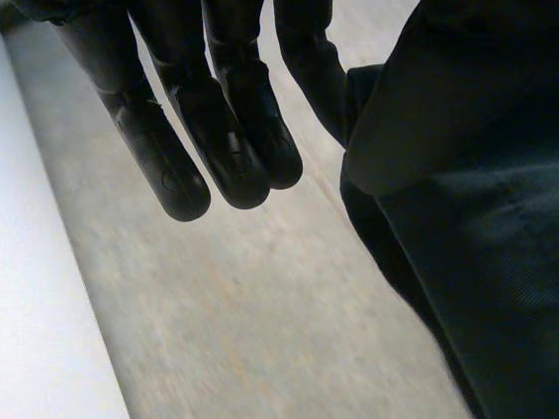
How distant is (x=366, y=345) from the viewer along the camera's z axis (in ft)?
2.375

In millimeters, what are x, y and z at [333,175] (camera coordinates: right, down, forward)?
(117, -73, 832)

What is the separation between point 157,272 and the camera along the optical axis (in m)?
0.822

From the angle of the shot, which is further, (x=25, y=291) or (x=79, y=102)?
(x=79, y=102)

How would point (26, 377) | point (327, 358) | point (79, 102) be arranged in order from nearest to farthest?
1. point (26, 377)
2. point (327, 358)
3. point (79, 102)

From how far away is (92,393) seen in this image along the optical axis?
0.659 metres

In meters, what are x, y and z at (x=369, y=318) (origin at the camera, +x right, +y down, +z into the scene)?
(0.172, 0.210, 0.738)

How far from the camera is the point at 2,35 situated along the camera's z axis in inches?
42.79

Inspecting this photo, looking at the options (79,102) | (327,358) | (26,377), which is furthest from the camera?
(79,102)

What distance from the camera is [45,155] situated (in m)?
0.948

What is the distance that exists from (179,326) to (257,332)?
0.159 m

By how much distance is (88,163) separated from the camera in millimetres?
927

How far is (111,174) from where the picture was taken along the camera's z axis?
910 mm

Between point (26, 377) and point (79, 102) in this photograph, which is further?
point (79, 102)

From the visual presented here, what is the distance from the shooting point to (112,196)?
893 millimetres

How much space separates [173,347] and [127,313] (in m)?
0.124

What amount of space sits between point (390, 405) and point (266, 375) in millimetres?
231

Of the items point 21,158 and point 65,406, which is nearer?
point 65,406

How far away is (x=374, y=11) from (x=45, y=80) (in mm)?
859

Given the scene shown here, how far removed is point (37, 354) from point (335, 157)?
2.106 ft

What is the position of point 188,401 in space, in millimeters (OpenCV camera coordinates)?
(-171, 363, 728)

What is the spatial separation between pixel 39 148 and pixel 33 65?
26.1 cm

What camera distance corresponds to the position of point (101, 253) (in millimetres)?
851
